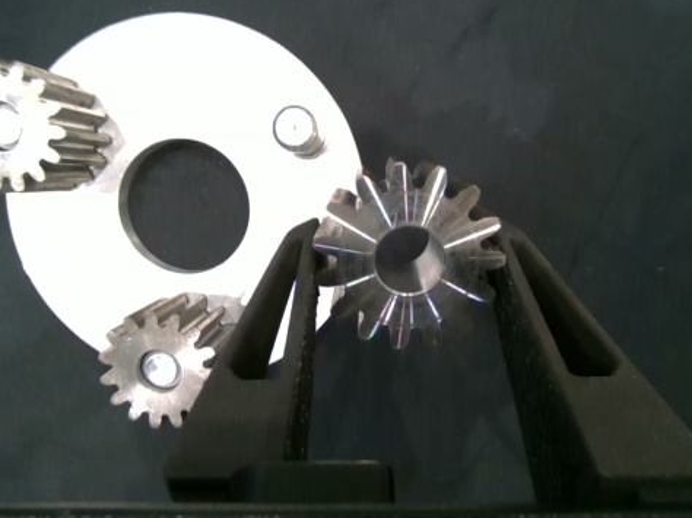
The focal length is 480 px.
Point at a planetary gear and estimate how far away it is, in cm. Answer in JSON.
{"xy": [167, 340], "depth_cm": 15.9}
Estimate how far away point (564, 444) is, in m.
0.07
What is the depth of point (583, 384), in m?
0.07
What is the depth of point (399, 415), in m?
0.20
